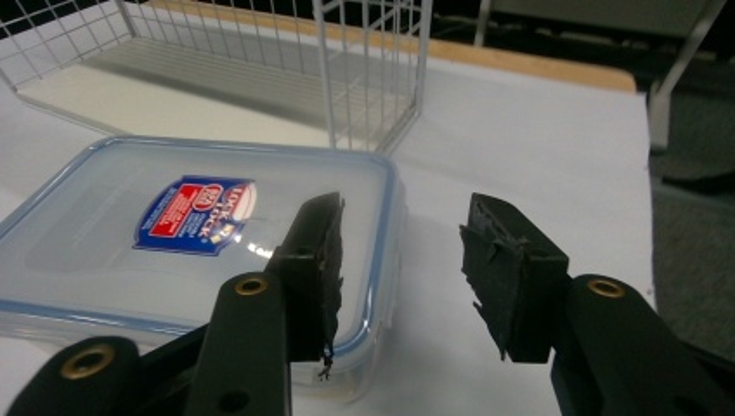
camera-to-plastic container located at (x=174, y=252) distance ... 173mm.
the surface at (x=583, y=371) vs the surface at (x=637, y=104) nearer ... The surface at (x=583, y=371).
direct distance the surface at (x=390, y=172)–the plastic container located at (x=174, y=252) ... 114mm.
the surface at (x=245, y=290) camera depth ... 73mm.
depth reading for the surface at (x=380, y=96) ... 358mm.
